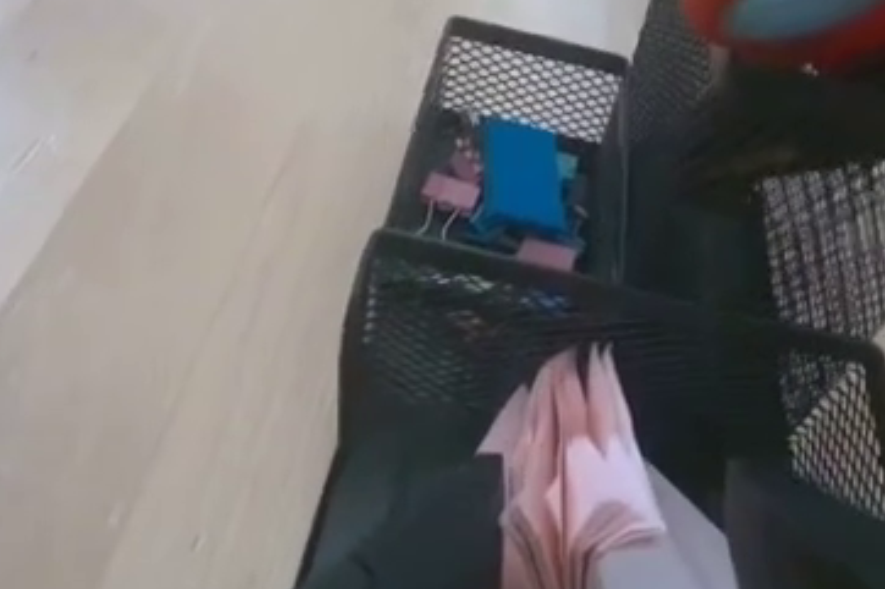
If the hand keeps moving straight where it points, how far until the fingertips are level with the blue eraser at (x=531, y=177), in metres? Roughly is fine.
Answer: That'd be 0.13 m.
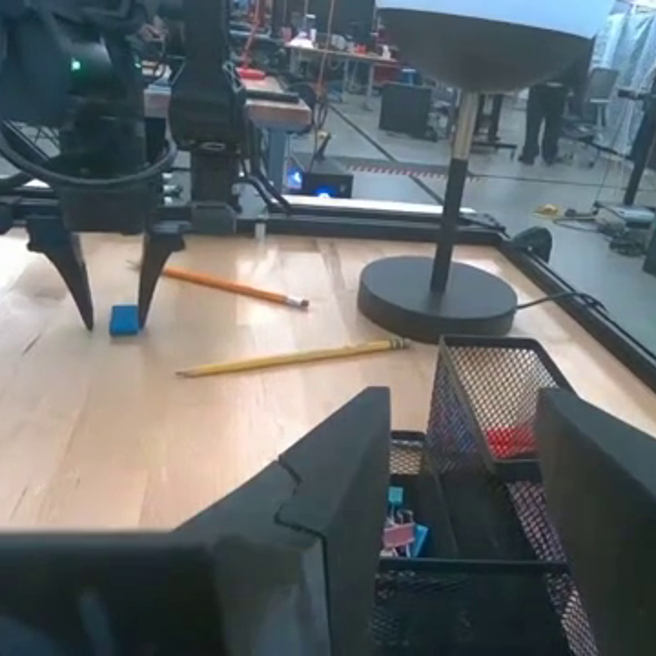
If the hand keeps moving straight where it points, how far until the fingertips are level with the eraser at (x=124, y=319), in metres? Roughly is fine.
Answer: That'd be 0.34 m.
